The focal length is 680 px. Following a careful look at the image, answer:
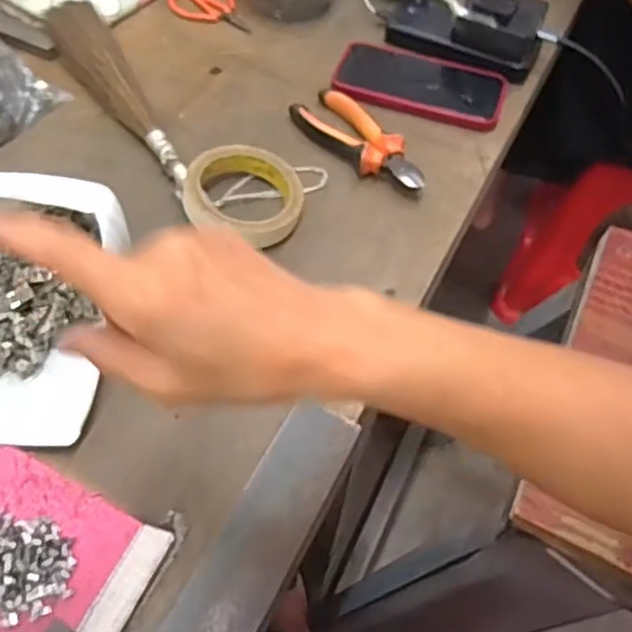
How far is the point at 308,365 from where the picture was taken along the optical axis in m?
0.273

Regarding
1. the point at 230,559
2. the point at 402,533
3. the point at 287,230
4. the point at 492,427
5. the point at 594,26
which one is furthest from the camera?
the point at 402,533

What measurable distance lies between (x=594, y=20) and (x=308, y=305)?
854 millimetres

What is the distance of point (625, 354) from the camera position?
0.558 metres

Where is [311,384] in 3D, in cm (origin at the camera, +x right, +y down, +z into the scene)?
(-0.2, 2.7, 27.4)

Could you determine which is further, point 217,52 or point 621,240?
point 217,52

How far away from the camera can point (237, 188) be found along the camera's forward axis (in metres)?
0.588

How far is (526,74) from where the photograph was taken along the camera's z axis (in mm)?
682

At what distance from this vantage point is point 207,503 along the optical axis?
0.443 m

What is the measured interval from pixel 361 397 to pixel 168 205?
0.346 meters

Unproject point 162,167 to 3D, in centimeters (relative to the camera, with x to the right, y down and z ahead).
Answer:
(-13.5, -13.1, 58.6)

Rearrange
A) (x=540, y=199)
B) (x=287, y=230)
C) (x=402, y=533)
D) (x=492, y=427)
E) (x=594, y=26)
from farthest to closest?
(x=540, y=199)
(x=402, y=533)
(x=594, y=26)
(x=287, y=230)
(x=492, y=427)

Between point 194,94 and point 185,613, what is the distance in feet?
1.503

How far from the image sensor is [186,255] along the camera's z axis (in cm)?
26.5

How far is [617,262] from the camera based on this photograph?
61.0 cm

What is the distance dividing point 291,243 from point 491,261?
87.4cm

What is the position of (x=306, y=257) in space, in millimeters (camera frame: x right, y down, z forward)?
(-7, -48, 542)

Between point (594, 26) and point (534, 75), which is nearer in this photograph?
point (534, 75)

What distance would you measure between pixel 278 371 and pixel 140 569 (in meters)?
0.207

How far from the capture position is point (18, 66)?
0.605 m

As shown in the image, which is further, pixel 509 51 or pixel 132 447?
pixel 509 51

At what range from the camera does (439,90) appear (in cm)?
74.3

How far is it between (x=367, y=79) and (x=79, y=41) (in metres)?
0.319
